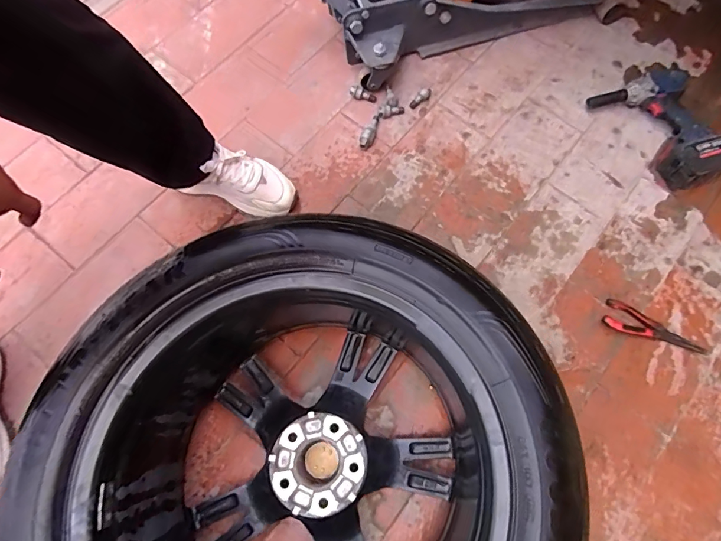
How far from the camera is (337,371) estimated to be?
759mm

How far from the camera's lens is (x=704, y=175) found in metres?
0.798

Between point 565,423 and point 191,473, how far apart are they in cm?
62.5

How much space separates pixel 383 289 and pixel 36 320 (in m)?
0.718

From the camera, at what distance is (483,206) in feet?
2.876

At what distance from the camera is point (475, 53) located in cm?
99.4

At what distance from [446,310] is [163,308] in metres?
0.381

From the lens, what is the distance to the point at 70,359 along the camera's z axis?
0.586 metres

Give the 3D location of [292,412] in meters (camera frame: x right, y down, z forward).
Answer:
(-0.110, 0.238, 0.725)

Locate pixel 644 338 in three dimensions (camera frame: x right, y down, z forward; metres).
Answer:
(0.549, 0.131, 0.762)

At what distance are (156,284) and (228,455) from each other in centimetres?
35.8

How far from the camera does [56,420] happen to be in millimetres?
561

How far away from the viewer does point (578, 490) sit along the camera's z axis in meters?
0.497

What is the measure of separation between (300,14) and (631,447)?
1.195m

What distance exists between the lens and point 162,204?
3.069 ft

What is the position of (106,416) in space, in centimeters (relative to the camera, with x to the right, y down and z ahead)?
(-31.2, 18.2, 56.3)

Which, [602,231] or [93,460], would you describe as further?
[602,231]

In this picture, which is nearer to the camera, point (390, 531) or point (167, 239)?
point (390, 531)

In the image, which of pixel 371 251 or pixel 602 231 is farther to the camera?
pixel 602 231

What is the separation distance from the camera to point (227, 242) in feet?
2.031

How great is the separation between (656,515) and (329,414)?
0.593 m

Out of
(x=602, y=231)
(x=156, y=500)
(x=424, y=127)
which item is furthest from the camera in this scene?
(x=424, y=127)

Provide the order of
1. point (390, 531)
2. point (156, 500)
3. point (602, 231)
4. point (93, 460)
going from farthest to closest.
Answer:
point (602, 231) > point (390, 531) > point (156, 500) > point (93, 460)
